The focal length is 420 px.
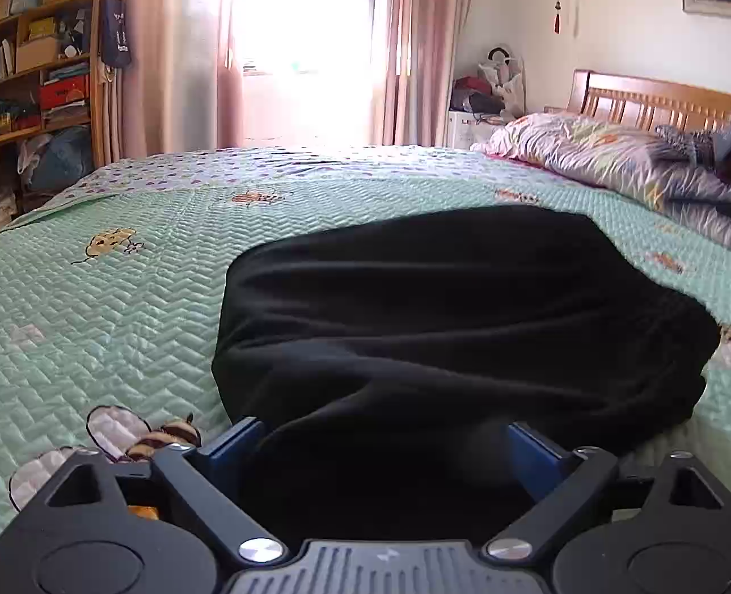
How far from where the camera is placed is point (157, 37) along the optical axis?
1777 mm

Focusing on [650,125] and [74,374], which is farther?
[650,125]

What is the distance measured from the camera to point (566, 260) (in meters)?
0.303

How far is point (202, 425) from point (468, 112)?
254.1 centimetres

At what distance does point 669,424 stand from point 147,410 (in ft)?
1.156

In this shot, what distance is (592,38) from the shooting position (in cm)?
173.9

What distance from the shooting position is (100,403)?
0.804 feet

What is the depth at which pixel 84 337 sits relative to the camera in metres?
0.318

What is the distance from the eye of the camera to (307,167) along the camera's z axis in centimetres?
115.1

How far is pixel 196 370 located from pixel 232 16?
93.76 inches

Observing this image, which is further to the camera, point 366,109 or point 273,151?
point 366,109

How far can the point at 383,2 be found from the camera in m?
2.146

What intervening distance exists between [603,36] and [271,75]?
72.76 inches

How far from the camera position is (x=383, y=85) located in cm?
235.9

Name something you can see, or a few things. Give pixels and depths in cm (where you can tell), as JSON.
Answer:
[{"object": "green quilted bedspread", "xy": [97, 321], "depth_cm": 34.4}, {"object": "black garment", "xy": [438, 321]}, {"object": "bright window", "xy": [314, 37]}, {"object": "crumpled patterned duvet", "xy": [637, 161], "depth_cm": 105.0}, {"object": "wooden headboard", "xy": [654, 101], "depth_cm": 140.3}]

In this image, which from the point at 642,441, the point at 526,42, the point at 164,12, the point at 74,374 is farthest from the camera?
the point at 526,42

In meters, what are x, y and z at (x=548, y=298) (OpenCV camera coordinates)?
(0.132, -0.001, 0.288)

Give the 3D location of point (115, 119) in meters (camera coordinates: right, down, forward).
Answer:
(-1.328, -0.958, 1.819)
